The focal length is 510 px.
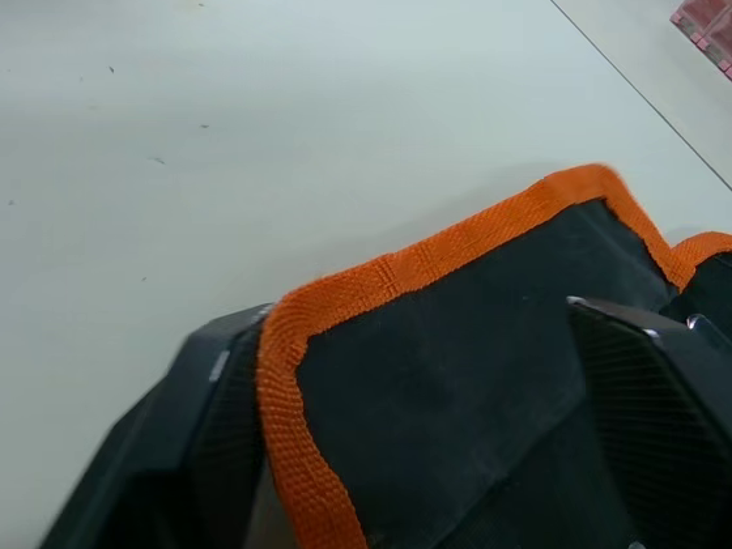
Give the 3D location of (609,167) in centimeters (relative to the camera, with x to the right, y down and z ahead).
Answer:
(9.1, -4.0, 18.8)

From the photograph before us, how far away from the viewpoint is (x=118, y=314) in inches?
4.00

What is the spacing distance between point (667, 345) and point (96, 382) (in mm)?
94

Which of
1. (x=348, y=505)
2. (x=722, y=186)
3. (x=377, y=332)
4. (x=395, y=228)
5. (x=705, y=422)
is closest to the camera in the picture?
(x=705, y=422)

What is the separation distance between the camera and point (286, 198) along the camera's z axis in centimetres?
13.3

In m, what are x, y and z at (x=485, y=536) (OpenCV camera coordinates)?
(0.024, 0.052, 0.100)

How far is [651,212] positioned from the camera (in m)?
0.186

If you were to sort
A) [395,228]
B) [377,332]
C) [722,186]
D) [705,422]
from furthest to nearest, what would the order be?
[722,186]
[395,228]
[377,332]
[705,422]

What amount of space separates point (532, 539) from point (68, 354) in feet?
0.322

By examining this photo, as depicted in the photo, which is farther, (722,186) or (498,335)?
(722,186)

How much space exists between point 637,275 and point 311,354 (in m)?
0.118

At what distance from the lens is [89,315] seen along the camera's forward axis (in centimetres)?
10.1

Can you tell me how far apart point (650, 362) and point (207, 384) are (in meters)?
0.061

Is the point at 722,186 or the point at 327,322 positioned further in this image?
the point at 722,186

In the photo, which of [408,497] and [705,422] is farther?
[408,497]

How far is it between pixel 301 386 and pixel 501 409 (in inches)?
1.85

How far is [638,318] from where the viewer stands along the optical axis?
8.0 centimetres

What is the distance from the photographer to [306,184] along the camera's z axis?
0.455 feet

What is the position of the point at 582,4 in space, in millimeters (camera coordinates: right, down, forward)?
(123, -154, 287)

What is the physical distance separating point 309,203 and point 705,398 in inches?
3.90

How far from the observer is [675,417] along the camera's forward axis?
0.065 meters

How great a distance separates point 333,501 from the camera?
0.087m

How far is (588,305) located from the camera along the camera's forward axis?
0.093 metres
